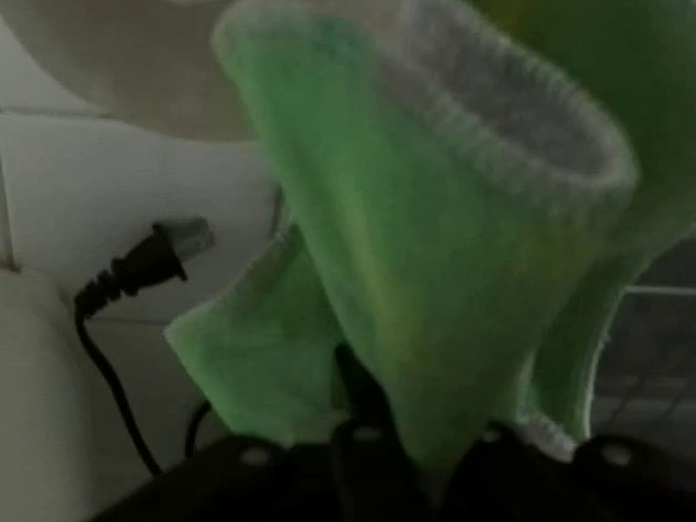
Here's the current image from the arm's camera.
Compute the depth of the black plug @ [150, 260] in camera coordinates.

31.5 cm

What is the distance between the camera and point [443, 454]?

12.3 cm

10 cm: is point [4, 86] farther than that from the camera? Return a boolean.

true

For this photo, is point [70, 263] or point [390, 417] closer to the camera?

point [390, 417]

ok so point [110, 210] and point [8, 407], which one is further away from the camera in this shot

point [110, 210]

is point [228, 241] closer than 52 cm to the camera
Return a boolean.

true

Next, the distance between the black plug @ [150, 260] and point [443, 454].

21.5 cm

